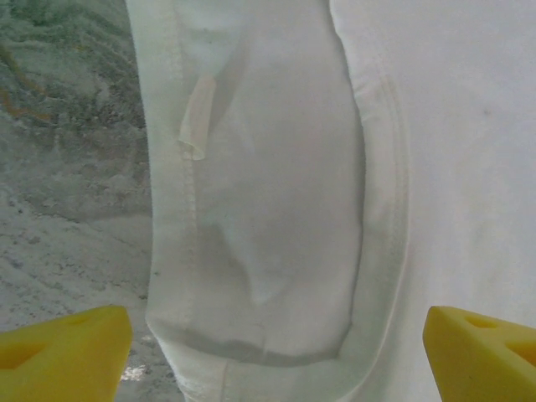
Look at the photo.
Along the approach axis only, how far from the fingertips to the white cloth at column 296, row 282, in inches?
1.5
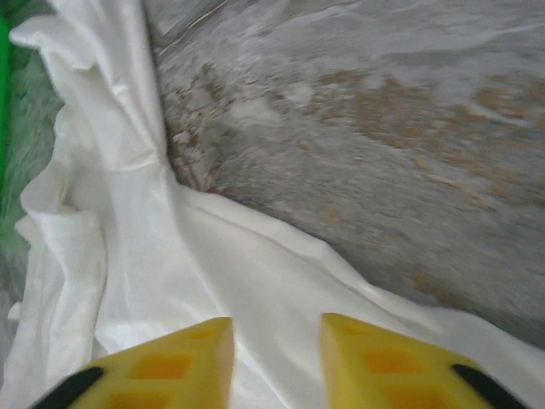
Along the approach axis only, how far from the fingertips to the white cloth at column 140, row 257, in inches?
4.4
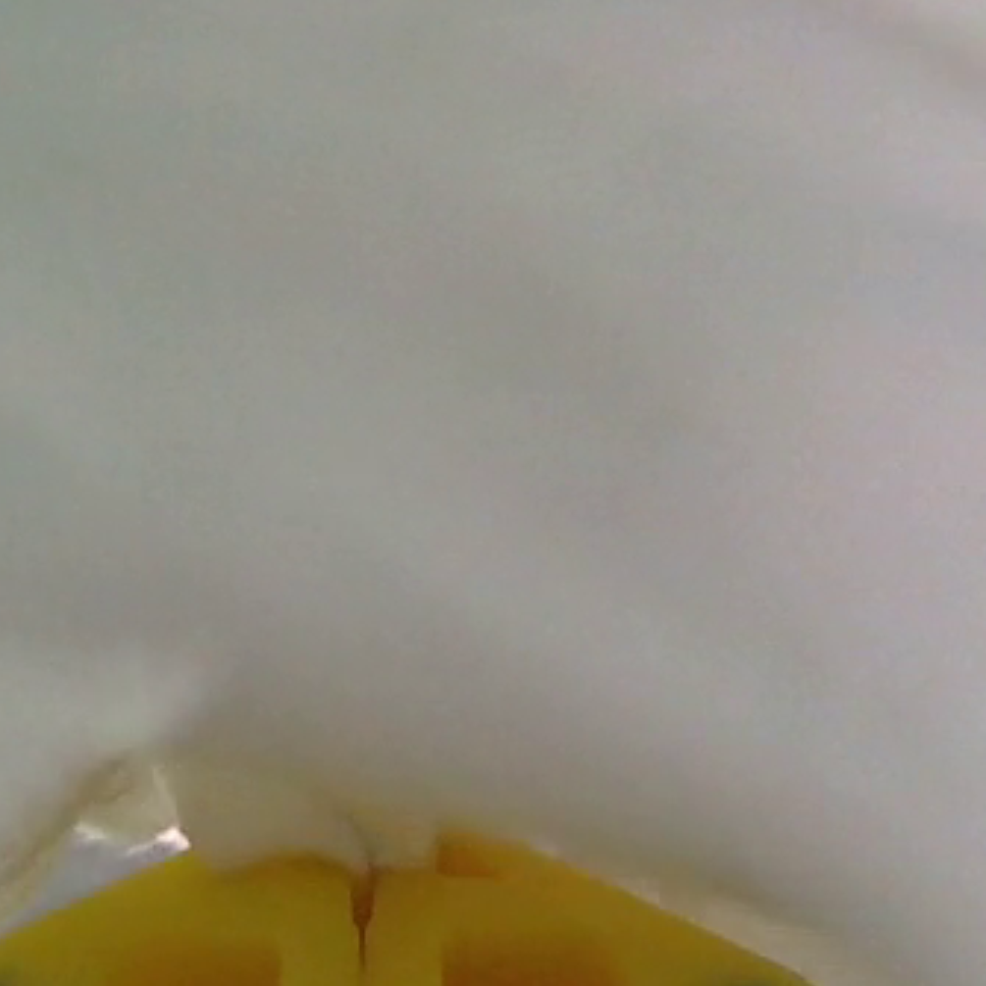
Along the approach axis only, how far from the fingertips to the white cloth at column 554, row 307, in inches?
1.4
